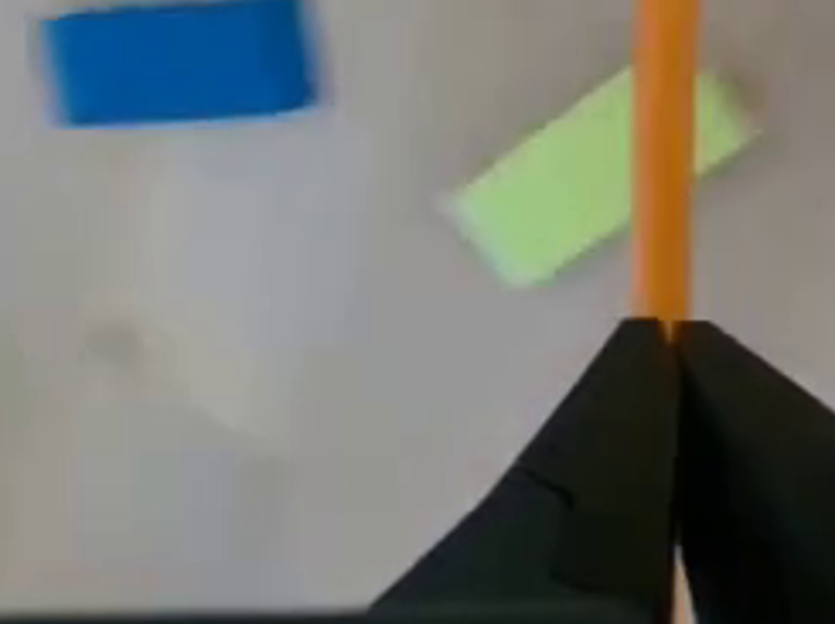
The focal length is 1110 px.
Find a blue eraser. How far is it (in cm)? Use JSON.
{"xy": [161, 59], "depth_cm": 19.7}
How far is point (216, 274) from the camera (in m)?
0.21
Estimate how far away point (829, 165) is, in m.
0.17
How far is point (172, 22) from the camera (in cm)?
19.5
